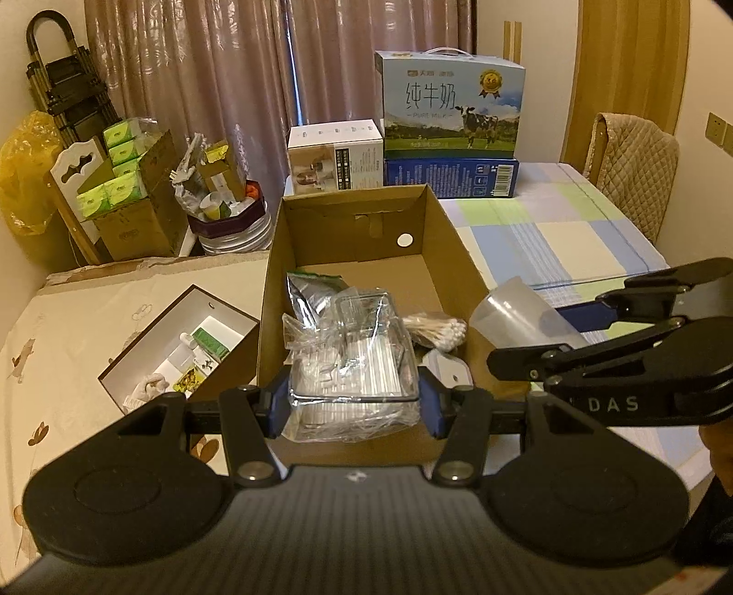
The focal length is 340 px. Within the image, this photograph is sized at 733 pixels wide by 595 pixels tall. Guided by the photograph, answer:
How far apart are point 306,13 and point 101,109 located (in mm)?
1142

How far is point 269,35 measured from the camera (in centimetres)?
116.8

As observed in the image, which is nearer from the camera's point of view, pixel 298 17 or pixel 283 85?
pixel 298 17

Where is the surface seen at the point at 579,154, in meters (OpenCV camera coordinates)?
(0.653, -0.398, 0.791)

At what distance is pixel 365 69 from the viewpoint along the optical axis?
4.415ft

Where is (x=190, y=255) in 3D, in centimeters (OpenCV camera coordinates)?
(-62.9, -13.6, 119.3)

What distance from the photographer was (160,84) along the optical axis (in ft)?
4.13

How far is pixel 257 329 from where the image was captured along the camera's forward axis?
66.7 cm

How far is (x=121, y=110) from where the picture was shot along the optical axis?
131.0 centimetres

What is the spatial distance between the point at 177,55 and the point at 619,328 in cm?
188.0

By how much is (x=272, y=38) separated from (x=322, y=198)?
1.26 meters

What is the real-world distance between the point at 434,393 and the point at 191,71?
5.764 ft

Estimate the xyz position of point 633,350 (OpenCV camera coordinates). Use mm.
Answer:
(114, 25, 105)

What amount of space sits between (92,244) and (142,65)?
954 millimetres

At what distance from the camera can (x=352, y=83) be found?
138.5cm

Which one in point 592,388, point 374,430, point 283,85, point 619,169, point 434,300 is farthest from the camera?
point 283,85

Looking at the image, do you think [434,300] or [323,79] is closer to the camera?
[434,300]

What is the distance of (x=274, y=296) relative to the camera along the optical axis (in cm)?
35.7

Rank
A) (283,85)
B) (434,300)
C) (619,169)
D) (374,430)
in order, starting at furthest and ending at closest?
(283,85) → (619,169) → (434,300) → (374,430)

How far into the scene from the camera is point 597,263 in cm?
51.9

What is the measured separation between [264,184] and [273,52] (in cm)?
69.1

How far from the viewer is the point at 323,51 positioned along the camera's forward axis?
1273mm

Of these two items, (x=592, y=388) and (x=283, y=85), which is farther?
(x=283, y=85)
